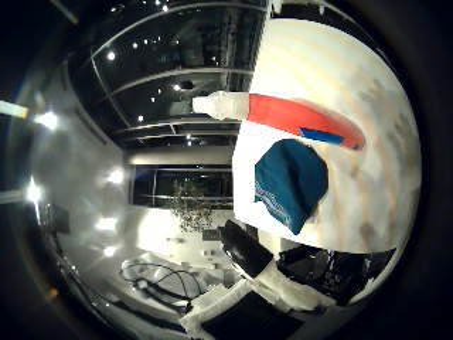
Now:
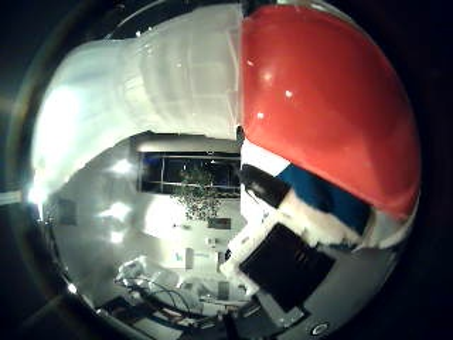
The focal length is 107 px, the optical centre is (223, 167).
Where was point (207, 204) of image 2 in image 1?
[200, 215]
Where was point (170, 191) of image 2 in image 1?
[162, 205]
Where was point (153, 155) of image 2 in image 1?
[144, 167]
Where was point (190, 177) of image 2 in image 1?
[183, 188]
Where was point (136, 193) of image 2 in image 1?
[128, 206]
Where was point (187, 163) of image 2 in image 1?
[178, 176]
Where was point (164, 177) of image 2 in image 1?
[156, 191]
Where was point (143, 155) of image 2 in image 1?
[135, 167]
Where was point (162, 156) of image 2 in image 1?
[152, 169]
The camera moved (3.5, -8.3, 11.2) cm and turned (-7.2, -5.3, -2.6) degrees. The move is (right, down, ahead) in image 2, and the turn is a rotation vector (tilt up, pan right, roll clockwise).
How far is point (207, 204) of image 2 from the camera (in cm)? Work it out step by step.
Same point in image 1: (200, 215)
Lens distortion: small
Without the rotation = (200, 215) rotated by (7.2, 5.3, 2.6) degrees = (209, 198)
Shift in y = 198 - 204 = -6 px, too small to triangulate
Depth ≈ 243.7 cm
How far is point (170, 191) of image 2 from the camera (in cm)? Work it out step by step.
Same point in image 1: (162, 205)
Lens distortion: too large to triangulate
Depth ≈ 362.4 cm
